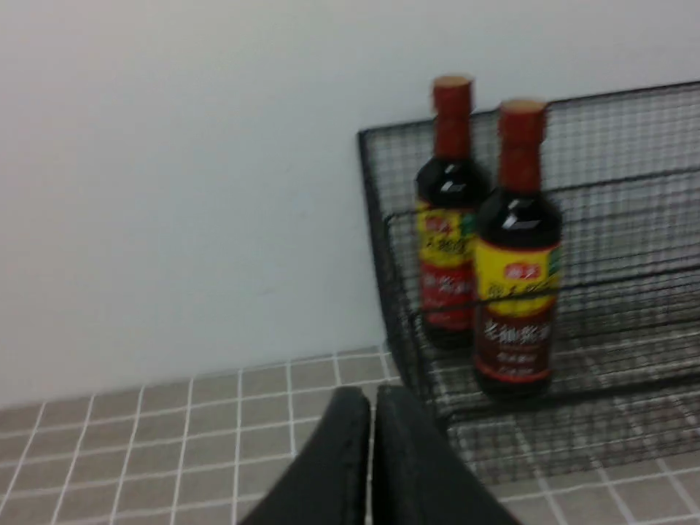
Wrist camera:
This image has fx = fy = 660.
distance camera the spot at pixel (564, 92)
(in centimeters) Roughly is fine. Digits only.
57
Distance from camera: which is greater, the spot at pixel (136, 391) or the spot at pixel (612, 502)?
spot at pixel (136, 391)
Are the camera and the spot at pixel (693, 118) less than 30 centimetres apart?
no
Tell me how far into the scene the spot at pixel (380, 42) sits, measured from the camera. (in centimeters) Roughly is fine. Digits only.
53
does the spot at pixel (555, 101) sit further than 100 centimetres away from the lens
no
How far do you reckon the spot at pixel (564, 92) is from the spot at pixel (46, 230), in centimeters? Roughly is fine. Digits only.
47
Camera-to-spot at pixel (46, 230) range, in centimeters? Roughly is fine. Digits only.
58
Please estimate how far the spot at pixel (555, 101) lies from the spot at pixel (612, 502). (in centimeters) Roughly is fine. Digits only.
33
